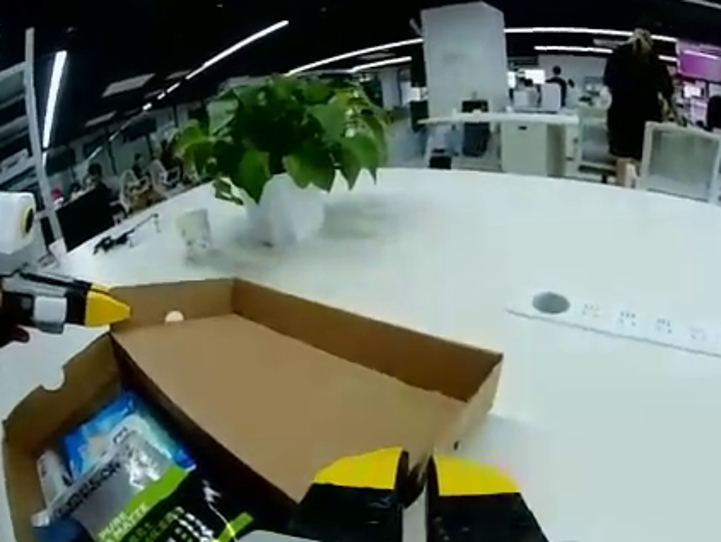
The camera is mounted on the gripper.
**For this image, determine the depth of the spot at [381, 377].
A: 27.1 cm
B: 42.6 cm
C: 17.3 cm**
A: 27.1 cm

**In terms of depth, which comes first from the camera: the spot at [598, 214] or the spot at [144, 324]?
A: the spot at [144, 324]
B: the spot at [598, 214]**
A: the spot at [144, 324]

**How far does the camera sit from the spot at [405, 175]?
A: 145.9 cm
B: 69.6 cm
C: 100.8 cm
D: 48.1 cm**
C: 100.8 cm

**What's the depth to the spot at [692, 469]?
A: 41.6 cm
B: 7.8 cm
C: 13.6 cm
D: 23.8 cm**
C: 13.6 cm

